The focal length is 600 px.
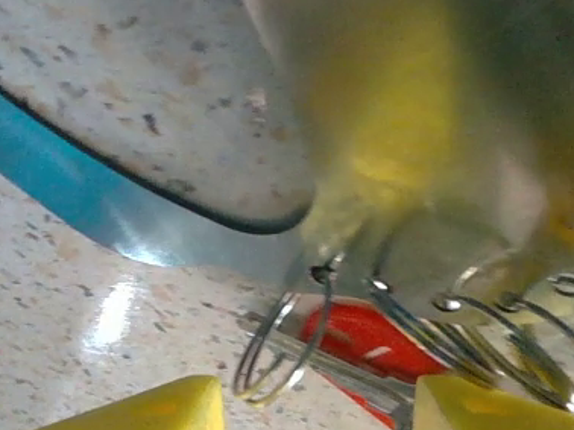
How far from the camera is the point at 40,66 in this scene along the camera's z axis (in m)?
0.09

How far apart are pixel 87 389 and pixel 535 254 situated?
12.3cm

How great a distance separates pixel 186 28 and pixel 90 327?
0.275 feet

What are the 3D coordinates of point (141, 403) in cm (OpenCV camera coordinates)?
(-1.9, 2.5, 8.2)

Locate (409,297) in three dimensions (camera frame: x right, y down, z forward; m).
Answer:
(0.019, 0.013, 0.094)

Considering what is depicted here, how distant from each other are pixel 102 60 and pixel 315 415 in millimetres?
84

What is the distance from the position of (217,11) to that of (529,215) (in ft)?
0.15

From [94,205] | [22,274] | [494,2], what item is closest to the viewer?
[494,2]

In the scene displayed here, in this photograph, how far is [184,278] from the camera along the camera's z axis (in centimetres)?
11.1

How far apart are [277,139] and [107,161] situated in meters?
0.03

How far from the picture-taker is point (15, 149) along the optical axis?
0.10 m

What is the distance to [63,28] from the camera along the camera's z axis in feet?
0.27

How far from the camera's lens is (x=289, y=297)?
104 mm

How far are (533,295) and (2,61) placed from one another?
0.09 metres

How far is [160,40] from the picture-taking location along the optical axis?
0.08m

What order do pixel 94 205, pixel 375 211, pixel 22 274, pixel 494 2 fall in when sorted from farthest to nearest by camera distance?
pixel 22 274 > pixel 94 205 > pixel 375 211 > pixel 494 2

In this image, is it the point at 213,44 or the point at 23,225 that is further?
the point at 23,225

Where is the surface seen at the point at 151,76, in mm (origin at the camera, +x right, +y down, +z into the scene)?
(-19, -19, 82)

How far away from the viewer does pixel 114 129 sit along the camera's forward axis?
9.2 centimetres

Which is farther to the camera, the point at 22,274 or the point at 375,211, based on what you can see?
the point at 22,274

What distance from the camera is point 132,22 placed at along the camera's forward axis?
0.08 metres

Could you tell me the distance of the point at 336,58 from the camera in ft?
0.23

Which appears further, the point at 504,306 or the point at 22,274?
the point at 22,274
